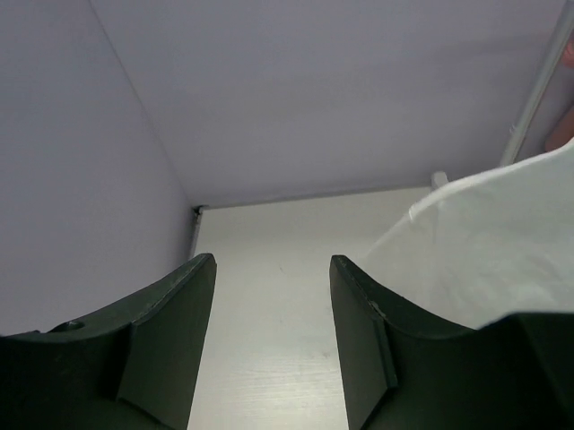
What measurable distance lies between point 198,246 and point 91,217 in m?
0.310

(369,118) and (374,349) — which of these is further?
(369,118)

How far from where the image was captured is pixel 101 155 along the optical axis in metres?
0.530

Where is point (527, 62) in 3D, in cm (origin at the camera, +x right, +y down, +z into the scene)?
(43.5, -28.2, 61.7)

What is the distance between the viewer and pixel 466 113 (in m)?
0.691

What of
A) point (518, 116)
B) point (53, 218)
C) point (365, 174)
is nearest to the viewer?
point (53, 218)

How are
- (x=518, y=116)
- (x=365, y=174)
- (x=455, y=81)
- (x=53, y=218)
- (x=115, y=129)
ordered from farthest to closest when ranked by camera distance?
(x=365, y=174) → (x=455, y=81) → (x=115, y=129) → (x=518, y=116) → (x=53, y=218)

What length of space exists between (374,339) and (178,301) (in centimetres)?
5.7

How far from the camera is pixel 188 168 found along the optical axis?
798 mm

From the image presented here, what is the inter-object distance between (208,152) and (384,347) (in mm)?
740

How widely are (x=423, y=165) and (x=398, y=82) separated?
0.716ft

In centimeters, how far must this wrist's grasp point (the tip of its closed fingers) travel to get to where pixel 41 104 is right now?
42.5

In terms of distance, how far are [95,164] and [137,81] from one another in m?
0.218

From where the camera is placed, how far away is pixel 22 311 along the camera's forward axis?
0.363m

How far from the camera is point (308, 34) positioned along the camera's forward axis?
584 mm

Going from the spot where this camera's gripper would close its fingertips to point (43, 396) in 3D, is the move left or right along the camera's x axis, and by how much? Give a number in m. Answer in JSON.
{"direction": "left", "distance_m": 0.030}

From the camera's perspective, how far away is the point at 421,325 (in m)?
0.073

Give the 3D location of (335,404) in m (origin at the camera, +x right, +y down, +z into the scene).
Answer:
(0.079, 0.278, 0.526)

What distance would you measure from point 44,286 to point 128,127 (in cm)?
32.8

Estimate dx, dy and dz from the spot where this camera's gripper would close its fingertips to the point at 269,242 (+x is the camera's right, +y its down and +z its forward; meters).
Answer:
(-0.025, 0.030, 0.613)

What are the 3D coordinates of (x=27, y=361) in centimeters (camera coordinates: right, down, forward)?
(-3.5, 1.9, 4.7)

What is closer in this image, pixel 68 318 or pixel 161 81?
pixel 68 318

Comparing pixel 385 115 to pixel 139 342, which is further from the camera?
pixel 385 115

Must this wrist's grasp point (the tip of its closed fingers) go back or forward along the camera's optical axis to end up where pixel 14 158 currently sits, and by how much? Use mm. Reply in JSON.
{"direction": "forward", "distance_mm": 224}

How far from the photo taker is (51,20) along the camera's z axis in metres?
0.453

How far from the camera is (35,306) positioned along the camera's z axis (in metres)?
0.379

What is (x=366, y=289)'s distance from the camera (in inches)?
3.92
